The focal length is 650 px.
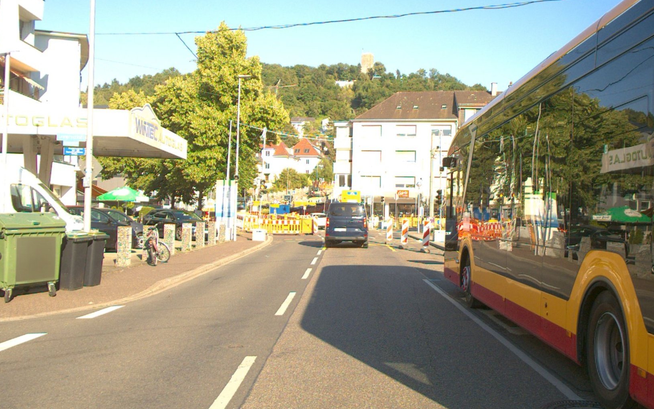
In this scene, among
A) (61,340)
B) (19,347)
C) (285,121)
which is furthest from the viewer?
(285,121)

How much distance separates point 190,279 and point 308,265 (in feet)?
14.5

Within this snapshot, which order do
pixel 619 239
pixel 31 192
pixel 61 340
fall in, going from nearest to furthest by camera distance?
1. pixel 619 239
2. pixel 61 340
3. pixel 31 192

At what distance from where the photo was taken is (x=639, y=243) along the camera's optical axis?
4685 mm

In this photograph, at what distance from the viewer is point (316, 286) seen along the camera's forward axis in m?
13.8

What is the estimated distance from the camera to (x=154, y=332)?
833 cm

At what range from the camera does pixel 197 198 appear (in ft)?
184

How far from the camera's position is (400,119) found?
3082 inches

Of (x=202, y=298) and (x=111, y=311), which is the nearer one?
(x=111, y=311)

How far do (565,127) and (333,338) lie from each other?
11.8 ft

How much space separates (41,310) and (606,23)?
9.48m

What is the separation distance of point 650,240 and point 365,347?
373 cm

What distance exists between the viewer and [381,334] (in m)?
8.25

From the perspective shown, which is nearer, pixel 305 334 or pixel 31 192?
pixel 305 334

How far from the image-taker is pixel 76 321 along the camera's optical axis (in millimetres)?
9553

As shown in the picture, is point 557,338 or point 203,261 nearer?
point 557,338

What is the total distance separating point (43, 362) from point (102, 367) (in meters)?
0.71

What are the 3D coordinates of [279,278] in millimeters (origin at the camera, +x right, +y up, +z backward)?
(-1157, -1720, -15870)

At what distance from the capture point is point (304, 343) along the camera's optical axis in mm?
7665

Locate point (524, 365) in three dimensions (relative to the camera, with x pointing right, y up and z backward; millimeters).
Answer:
(2012, -1564, -6523)

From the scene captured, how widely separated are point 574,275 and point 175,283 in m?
10.8

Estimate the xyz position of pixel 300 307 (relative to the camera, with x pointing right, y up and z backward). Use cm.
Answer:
(-44, -160, -1065)

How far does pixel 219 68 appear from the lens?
45897mm
